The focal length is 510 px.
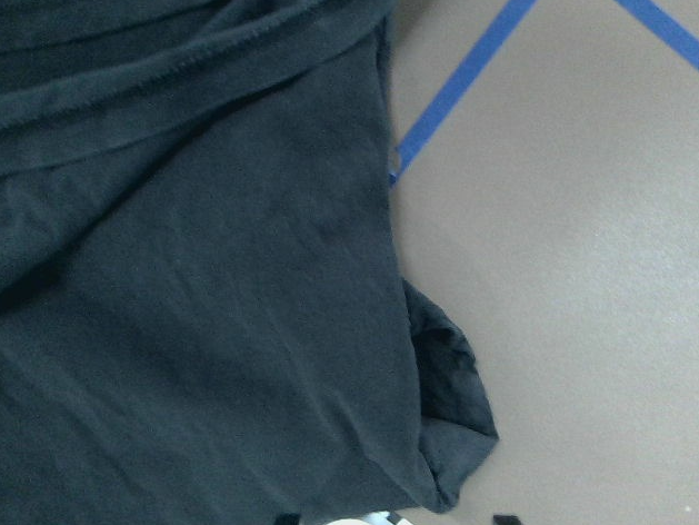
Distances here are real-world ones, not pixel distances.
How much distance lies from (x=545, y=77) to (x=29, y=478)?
0.330 metres

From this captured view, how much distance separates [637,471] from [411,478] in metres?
0.114

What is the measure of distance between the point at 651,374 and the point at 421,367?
4.39 inches

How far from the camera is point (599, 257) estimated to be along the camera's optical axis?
24.4cm

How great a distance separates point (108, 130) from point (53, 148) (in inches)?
1.08

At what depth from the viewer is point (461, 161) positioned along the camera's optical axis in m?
0.244

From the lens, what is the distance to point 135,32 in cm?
23.5

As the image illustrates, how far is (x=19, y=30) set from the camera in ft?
0.775

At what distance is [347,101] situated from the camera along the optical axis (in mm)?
239

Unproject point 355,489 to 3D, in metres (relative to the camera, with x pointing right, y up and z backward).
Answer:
(0.003, -0.113, -0.255)

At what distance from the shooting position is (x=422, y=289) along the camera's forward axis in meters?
0.250

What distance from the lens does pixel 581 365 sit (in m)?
0.251

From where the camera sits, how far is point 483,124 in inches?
9.52

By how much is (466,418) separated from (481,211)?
10.3cm

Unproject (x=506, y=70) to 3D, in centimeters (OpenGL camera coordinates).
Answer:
(7.3, 8.9, -23.8)

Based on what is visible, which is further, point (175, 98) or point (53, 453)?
point (53, 453)

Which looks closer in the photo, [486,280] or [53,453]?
[486,280]

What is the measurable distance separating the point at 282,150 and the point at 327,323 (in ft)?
0.272

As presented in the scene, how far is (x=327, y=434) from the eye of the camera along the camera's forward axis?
0.251 m

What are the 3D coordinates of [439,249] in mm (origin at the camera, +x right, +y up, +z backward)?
(44, 6, -248)

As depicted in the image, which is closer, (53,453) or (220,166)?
(220,166)
